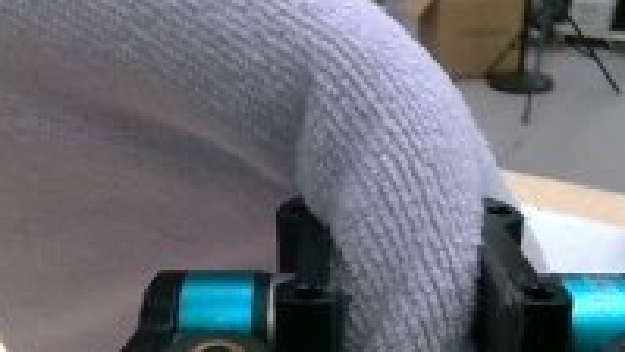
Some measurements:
Input: camera distance: the point at <431, 287> less than the point at <554, 205>? Reply YES or NO.
Output: YES
Input: Give me the depth of the point at <466, 158>. In mm, please. Just the number.
Output: 92
Input: Tell me the distance from the viewpoint to the point at <570, 55>. In mm, please. Just the number.
Output: 3235
